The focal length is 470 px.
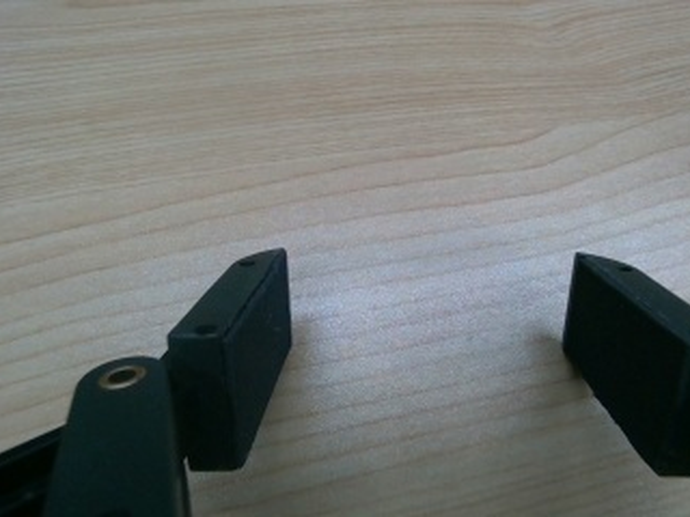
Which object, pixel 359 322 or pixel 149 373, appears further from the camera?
pixel 359 322

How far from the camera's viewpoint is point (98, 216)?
131mm

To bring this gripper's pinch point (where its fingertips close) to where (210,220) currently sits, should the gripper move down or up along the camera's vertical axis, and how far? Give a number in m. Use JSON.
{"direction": "up", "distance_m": 0.018}

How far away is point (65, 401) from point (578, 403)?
112 millimetres

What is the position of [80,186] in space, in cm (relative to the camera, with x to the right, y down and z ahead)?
(-7.3, -2.0, 13.7)

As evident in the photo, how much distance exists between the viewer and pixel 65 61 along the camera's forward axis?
16.4 centimetres

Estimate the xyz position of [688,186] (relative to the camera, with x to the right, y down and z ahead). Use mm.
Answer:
(97, -20, 124)

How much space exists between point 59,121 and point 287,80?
70 millimetres

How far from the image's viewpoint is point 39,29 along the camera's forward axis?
173 millimetres

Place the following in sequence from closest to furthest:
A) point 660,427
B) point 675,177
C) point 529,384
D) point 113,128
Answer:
point 660,427, point 529,384, point 675,177, point 113,128

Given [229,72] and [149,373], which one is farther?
[229,72]

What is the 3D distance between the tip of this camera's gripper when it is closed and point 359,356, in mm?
22

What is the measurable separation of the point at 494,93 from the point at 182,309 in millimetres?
113

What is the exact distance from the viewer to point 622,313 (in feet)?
0.238

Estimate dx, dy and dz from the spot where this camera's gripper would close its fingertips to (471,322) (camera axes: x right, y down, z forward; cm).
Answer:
(1.1, 0.8, -0.3)

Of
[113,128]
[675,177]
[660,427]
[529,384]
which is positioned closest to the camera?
[660,427]

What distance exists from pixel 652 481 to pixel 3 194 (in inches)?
6.89

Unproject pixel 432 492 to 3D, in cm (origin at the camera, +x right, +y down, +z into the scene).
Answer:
(1.8, 4.7, 9.2)

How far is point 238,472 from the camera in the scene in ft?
0.319

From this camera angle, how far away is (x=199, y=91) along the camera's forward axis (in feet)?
0.502

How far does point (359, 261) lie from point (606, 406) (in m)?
0.064

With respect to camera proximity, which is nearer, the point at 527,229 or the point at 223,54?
the point at 527,229

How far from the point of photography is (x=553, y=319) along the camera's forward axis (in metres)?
0.108

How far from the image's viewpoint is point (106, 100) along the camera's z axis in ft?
0.503

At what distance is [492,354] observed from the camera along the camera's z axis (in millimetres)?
105

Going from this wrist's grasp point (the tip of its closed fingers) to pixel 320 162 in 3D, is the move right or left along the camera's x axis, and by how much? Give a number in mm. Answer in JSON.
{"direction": "left", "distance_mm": 26}

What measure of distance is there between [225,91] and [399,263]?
0.083 m
